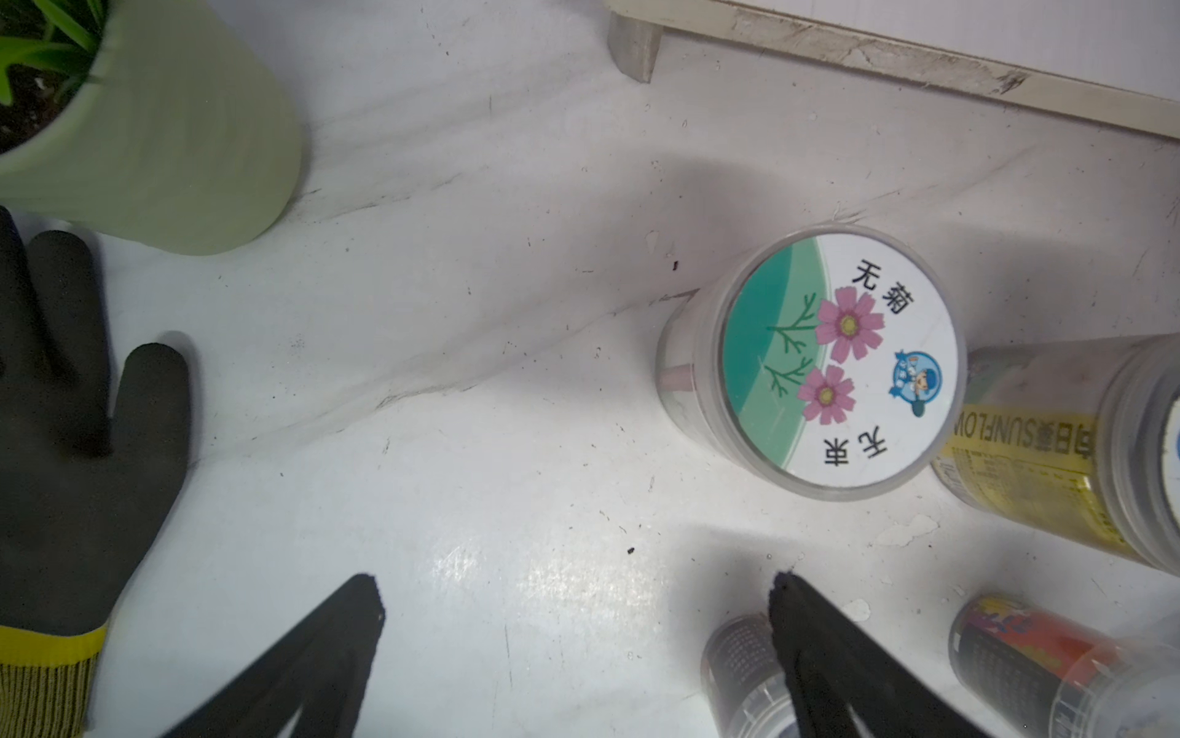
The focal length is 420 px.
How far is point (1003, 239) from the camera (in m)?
0.223
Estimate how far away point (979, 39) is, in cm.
15.7
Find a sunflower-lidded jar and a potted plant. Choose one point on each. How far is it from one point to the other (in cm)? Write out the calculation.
Sunflower-lidded jar: pixel (813, 355), depth ≈ 13.0 cm
Potted plant: pixel (153, 134), depth ≈ 13.8 cm
Gap in the image plane ≈ 22.6 cm
Depth gap = 13.8 - 13.0 = 0.8 cm
Total distance = √(gap in the image plane² + depth gap²) = √(22.6² + 0.8²) = 22.6 cm
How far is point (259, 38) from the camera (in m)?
0.214
